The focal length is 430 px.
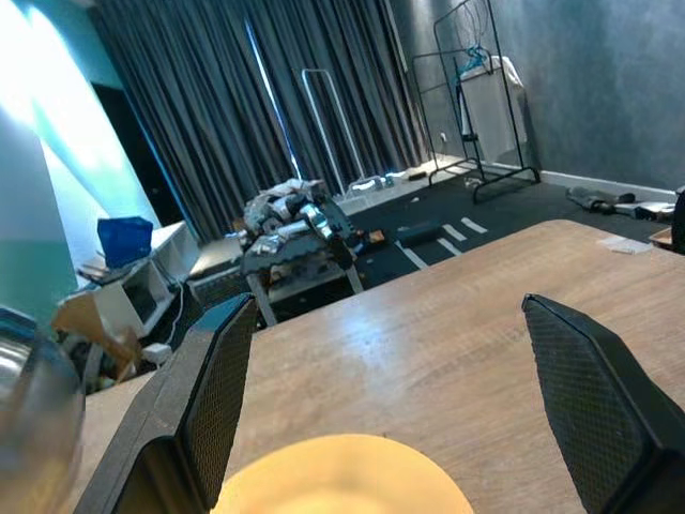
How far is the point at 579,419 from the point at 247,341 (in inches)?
2.75

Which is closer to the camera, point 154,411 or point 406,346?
point 154,411

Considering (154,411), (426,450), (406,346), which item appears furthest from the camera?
(406,346)

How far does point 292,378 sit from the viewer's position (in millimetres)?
445

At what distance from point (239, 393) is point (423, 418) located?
0.894ft

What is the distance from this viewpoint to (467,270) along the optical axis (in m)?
0.54

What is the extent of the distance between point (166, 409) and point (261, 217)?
1.87 metres

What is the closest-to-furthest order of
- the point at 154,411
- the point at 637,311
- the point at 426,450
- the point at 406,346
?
the point at 154,411
the point at 426,450
the point at 637,311
the point at 406,346

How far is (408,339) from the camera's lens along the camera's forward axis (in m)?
0.44

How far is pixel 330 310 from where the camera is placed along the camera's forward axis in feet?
1.86

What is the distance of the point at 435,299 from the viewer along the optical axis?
1.642 ft

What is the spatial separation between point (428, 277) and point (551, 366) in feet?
1.54

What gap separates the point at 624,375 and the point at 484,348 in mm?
331

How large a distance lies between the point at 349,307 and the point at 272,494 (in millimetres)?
290

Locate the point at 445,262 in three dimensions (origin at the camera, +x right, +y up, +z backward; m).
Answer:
(0.135, -0.017, -0.583)

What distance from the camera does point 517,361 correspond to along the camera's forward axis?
0.36 metres

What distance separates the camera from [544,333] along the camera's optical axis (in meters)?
0.10

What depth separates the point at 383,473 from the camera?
0.27 metres

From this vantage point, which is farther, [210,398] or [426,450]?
[426,450]

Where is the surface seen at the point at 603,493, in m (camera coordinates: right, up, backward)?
(0.044, -0.041, -0.073)

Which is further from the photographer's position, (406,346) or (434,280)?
(434,280)

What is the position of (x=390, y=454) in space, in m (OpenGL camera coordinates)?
(0.029, -0.133, -0.280)

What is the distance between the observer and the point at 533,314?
4.06 inches
